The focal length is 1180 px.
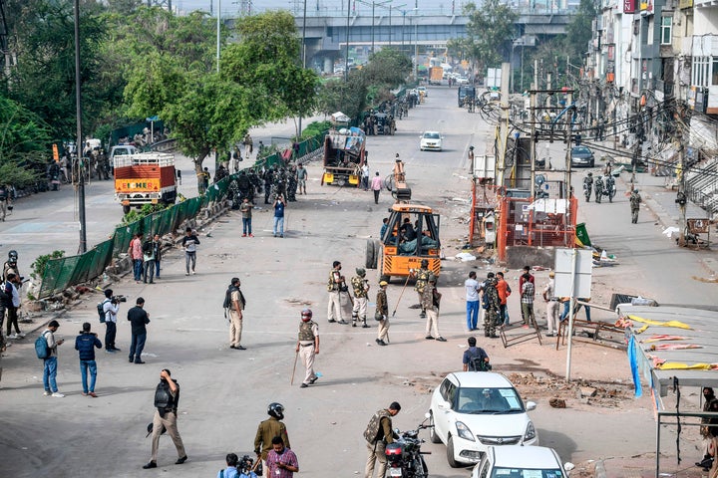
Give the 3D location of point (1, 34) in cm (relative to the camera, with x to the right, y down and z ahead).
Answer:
(-1549, -888, 5128)

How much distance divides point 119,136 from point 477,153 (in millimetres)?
21957

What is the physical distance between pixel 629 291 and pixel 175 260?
1315 cm

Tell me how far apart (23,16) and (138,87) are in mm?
32997

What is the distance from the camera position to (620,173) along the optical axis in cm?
6638

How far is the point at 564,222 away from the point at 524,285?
941cm

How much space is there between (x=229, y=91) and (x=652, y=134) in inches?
1383

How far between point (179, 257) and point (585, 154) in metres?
38.8

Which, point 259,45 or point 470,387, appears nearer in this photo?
point 470,387

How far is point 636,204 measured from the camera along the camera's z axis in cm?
4588

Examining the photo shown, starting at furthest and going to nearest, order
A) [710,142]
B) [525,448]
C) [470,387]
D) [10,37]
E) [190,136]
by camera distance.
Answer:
[10,37] → [710,142] → [190,136] → [470,387] → [525,448]

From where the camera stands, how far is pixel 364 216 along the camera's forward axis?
1836 inches

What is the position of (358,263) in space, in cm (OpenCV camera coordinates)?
(-1, 73, 3528)

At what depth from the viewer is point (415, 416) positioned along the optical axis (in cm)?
1920

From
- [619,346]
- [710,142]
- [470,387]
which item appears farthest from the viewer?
[710,142]

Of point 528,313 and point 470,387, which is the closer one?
point 470,387

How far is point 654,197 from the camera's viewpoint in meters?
54.7

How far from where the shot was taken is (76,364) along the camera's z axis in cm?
2230

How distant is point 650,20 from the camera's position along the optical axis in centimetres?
7588

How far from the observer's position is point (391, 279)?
3241 centimetres

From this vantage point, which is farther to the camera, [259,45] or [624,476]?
[259,45]

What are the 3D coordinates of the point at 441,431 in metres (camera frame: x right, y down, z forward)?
(1.19, 2.79, 17.11)

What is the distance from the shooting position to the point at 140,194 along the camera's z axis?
148ft
